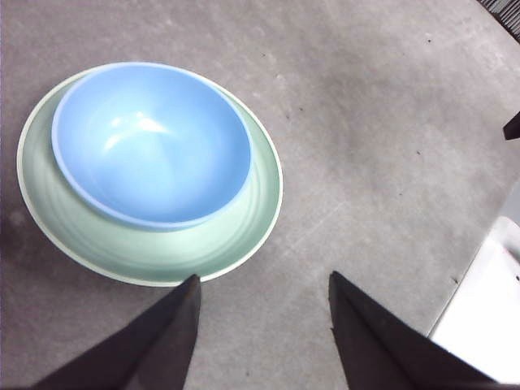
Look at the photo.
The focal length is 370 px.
Lining my fingers up with the bowl located at (152, 144) takes a sideways move of 100 mm to the left.
Only counting the approach direction, the green plate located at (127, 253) is forward of the fingertip plane by 129 mm.
Relative to my fingers, the green plate is on my left.
